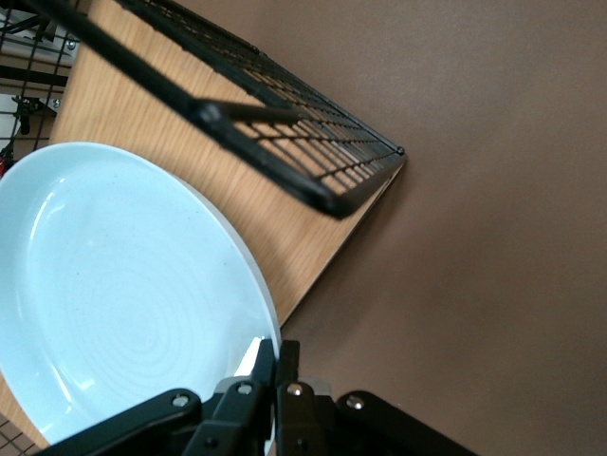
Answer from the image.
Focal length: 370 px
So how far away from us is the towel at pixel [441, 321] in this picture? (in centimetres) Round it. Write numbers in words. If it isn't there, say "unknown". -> unknown
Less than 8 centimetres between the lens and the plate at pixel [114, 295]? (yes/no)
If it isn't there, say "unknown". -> no
